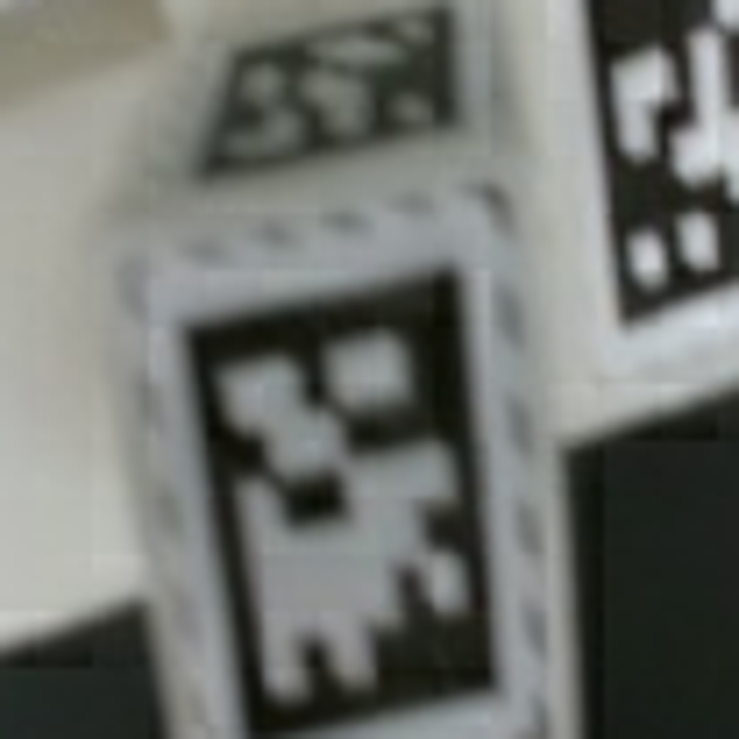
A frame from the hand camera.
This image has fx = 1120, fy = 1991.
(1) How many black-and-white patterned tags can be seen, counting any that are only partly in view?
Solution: Three
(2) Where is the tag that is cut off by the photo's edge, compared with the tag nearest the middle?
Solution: It is up and to the right of the tag nearest the middle.
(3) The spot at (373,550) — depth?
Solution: About 76 mm
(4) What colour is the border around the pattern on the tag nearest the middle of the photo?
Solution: Light grey or white
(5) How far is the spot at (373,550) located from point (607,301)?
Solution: About 33 mm
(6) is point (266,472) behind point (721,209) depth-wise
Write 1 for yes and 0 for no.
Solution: 0
